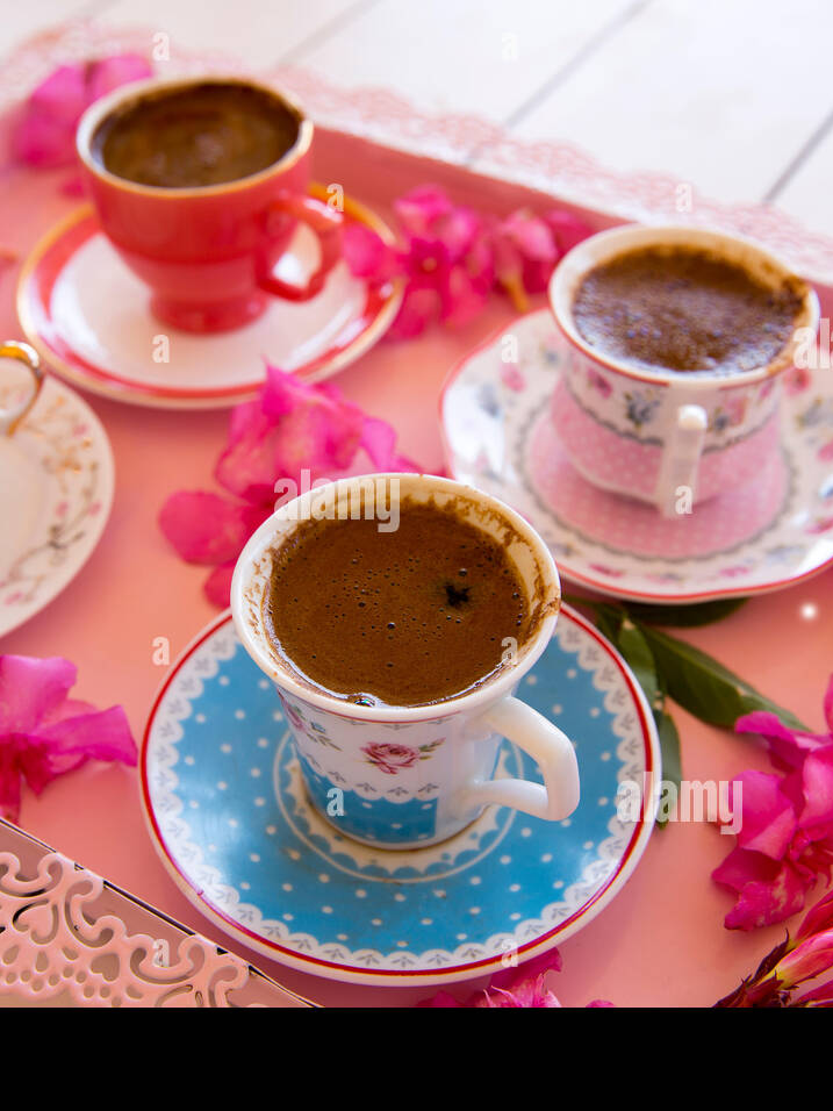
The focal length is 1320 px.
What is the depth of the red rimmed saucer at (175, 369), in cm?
40.3
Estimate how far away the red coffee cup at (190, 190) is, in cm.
38.6
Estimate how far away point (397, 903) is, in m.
0.28
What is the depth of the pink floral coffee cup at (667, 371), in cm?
33.0
